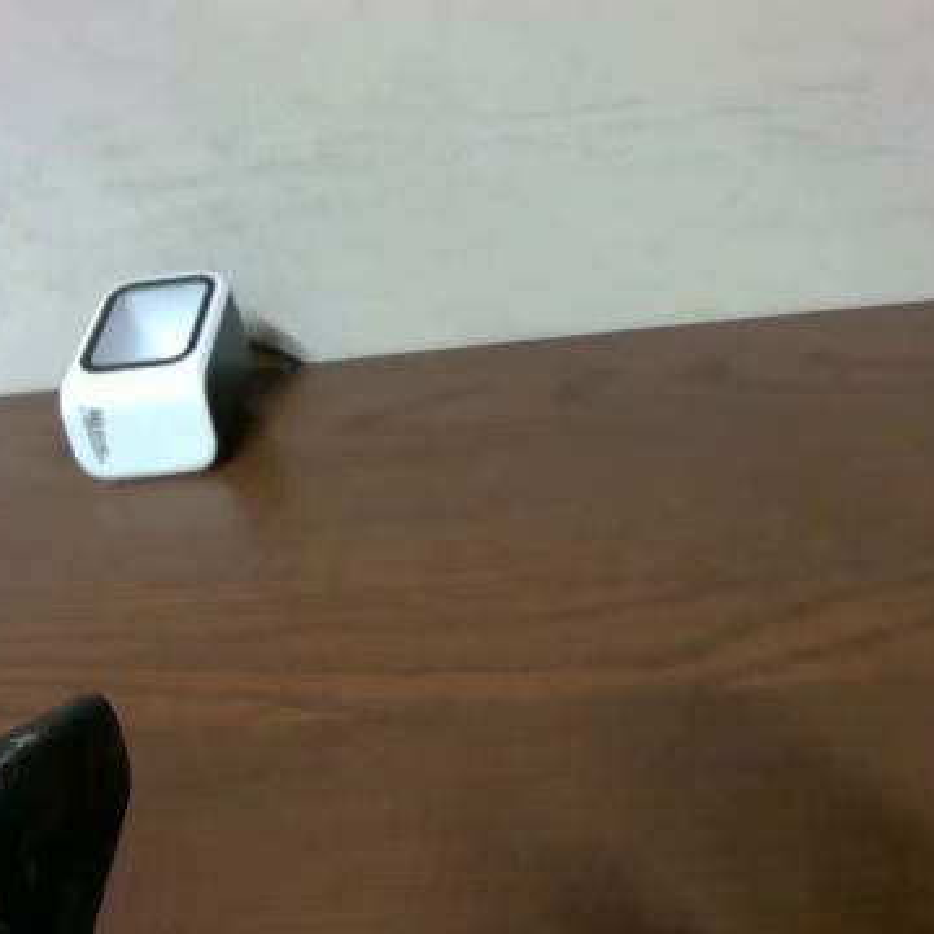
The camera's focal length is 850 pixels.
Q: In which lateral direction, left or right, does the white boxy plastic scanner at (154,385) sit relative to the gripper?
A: left
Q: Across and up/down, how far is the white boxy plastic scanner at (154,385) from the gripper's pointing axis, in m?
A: 0.219 m left; 0.083 m down
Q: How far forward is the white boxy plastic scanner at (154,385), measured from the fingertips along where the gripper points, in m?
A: 0.370 m
